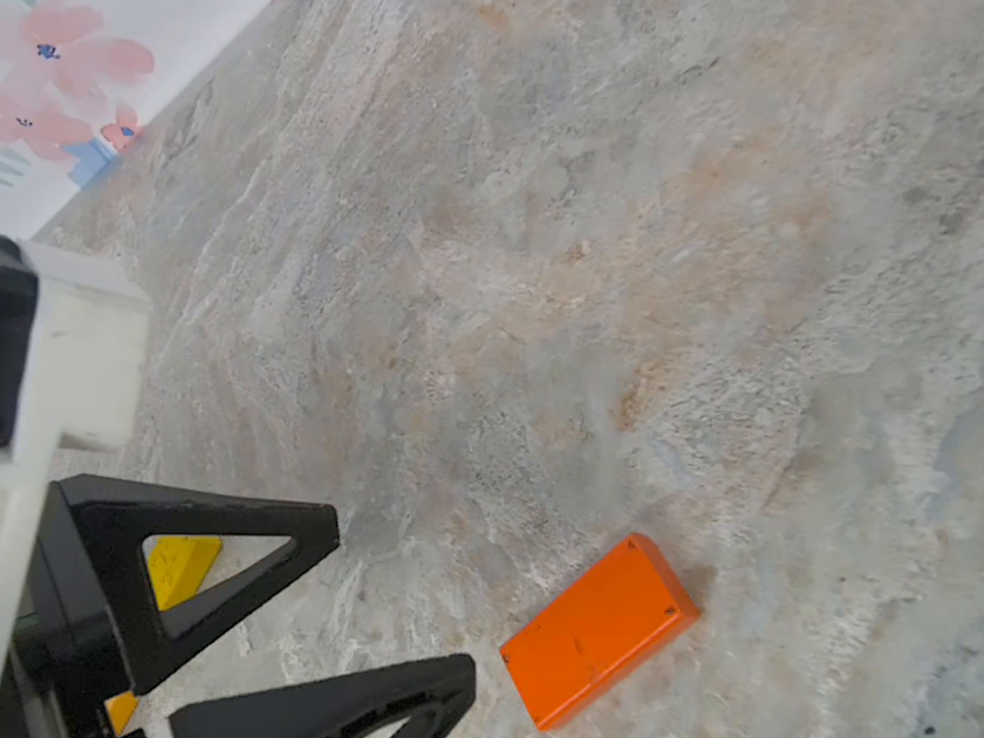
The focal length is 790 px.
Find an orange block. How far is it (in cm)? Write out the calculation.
Pixel: (626, 605)
Edge pixels: (519, 688), (672, 570)
Size in pixels = √((672 − 519)² + (688 − 570)²) = 193 px
Actual size ≈ 6.3 cm
Distance = focal length × actual size / size in pixels = 790 × 6.3 / 193 = 25.8 cm
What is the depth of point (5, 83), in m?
0.524
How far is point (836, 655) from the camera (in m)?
0.216
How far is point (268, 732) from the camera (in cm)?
15.9
